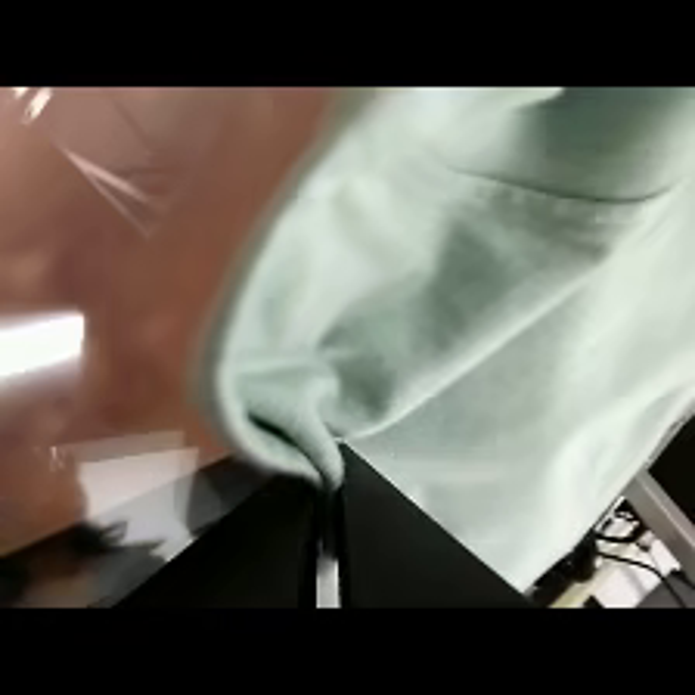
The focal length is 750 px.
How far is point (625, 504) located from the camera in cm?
68.8
